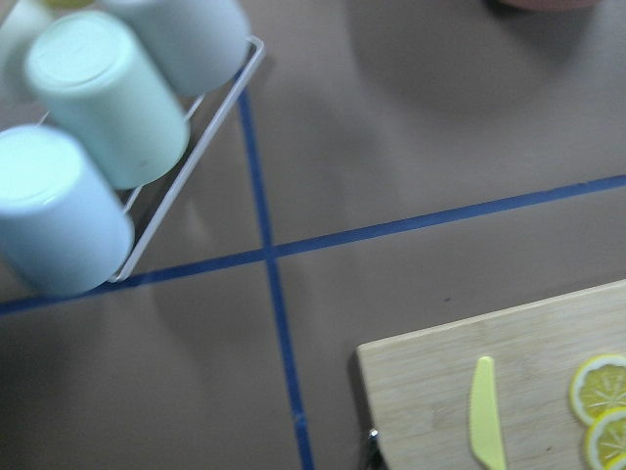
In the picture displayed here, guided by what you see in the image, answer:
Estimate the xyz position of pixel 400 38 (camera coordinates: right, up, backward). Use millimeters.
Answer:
(76, 173, -396)

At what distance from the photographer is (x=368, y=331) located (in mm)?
373

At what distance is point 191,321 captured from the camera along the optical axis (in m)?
0.377

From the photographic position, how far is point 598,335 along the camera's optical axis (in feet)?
1.154

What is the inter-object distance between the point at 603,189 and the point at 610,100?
78 mm

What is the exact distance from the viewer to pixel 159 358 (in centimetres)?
37.4

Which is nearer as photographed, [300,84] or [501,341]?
[501,341]

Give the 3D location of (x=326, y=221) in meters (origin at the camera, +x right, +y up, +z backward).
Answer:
(0.011, 0.013, -0.383)

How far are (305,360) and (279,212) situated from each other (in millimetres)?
124

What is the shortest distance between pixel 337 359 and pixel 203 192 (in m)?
0.179

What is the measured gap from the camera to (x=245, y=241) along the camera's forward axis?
382 millimetres

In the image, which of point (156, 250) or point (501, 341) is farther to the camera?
point (156, 250)

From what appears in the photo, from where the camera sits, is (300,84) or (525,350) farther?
(300,84)

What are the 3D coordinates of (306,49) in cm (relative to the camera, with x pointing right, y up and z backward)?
(-0.6, 16.4, -39.7)

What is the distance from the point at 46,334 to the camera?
0.378 meters

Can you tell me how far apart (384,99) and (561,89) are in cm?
15.1

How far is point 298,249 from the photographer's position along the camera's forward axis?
0.381 metres

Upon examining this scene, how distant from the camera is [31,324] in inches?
14.92

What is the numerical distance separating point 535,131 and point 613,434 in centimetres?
24.5

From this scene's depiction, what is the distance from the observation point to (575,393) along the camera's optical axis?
0.346m

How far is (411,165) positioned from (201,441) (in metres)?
0.284
